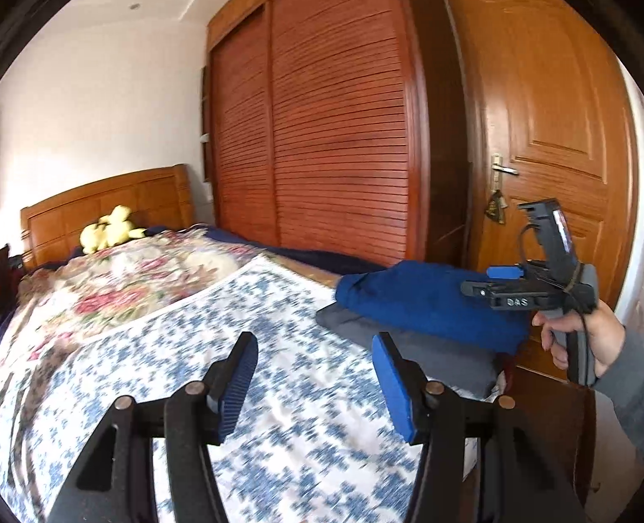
Measured in 3D, the distance from the surface at 132,119 to the yellow plush toy at 108,234 is 0.909 m.
The yellow plush toy at 108,234 has a depth from the camera of 1.209 m.
Between the blue-flowered white sheet at 291,373 and the wooden headboard at 106,202, the more distant from the lens is the wooden headboard.
From where the picture was taken, the slatted wardrobe at 327,135 is about 0.850 m away.
Between the folded blue garment at 427,298 and the rose-patterned quilt at 122,278, the object deeper in the scene is the rose-patterned quilt.
Of the pair the surface at 384,168 and the surface at 280,204, the one farther out is the surface at 280,204.
By my estimate, the surface at 505,403 is 0.065 m from the camera.
The range from the camera to the surface at 404,79 is 0.569 m.
